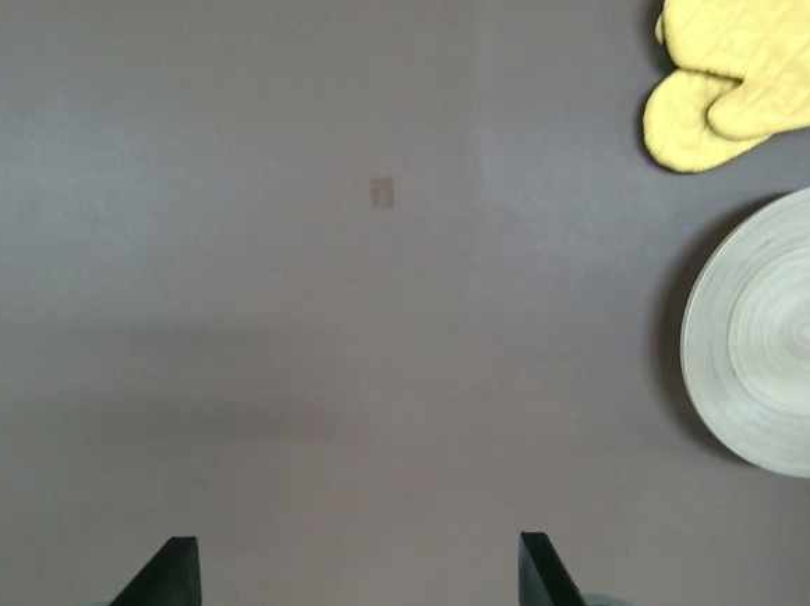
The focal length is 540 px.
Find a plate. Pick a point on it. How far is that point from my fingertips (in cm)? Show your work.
Where the fingertips would meet: at (362, 544), depth ≈ 16.4 cm
Plate: at (759, 340), depth ≈ 55.7 cm
Ahead = object depth − fingertip depth = 55.7 − 16.4 = 39.3 cm
Right of the fingertips ≈ 38.8 cm
Down from the fingertips ≈ -6.2 cm
Total distance = √(ahead² + right² + down²) = √(39.3² + 38.8² + (-6.2)²) = 55.6 cm
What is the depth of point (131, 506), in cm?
60.6
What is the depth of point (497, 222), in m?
0.556
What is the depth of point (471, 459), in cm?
59.3
